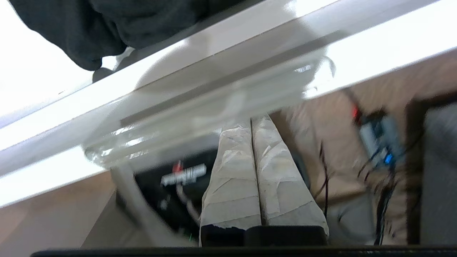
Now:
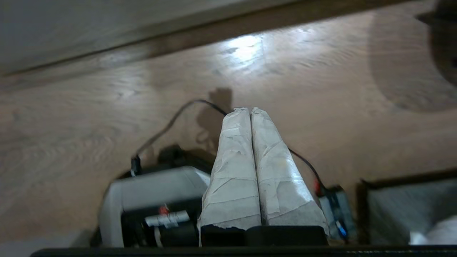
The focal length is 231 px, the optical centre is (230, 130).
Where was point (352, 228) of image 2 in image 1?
[400, 155]
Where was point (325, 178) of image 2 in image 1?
[367, 103]
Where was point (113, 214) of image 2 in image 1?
[126, 179]
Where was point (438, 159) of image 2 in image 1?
out of view
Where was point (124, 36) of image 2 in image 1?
out of view
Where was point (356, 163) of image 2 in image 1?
[408, 78]
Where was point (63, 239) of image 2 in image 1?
[99, 198]
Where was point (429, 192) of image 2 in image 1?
out of view
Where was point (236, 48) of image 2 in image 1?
out of view
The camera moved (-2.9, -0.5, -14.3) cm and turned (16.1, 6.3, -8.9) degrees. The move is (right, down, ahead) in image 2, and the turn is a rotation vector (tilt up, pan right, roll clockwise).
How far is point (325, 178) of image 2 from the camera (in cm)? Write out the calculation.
Match in image 1: (367, 103)
Lens distortion: small
With the camera's turn undone = (367, 103) rotated by (-16.1, -6.3, 8.9) degrees = (334, 187)
Shift in x = 334 - 325 = 9 px, too small to triangulate
Depth by eye ≈ 92.4 cm
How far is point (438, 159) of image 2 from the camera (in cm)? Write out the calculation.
Match in image 1: out of view, so can't triangulate
Depth by eye ≈ 88.6 cm
